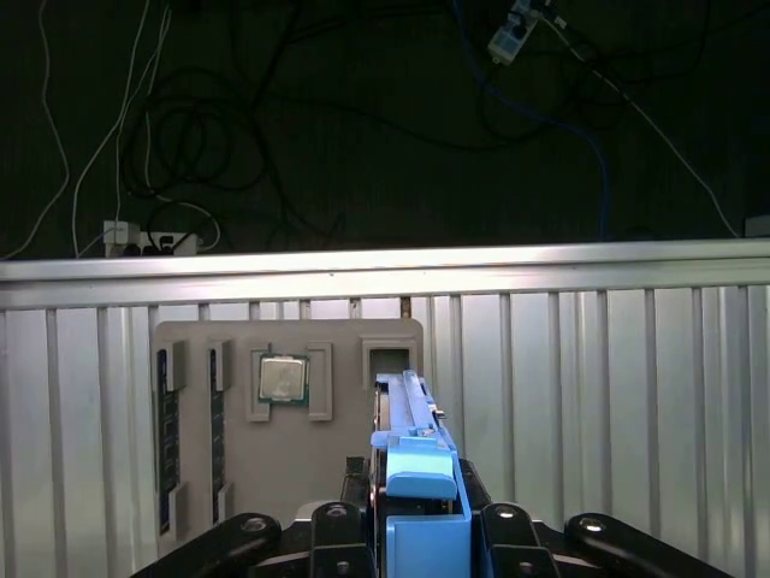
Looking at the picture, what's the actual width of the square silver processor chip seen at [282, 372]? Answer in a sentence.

The real-world width of the square silver processor chip seen at [282, 372] is close to 34 mm.

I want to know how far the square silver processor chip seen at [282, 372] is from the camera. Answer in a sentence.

The distance from the camera to the square silver processor chip seen at [282, 372] is 355 mm.

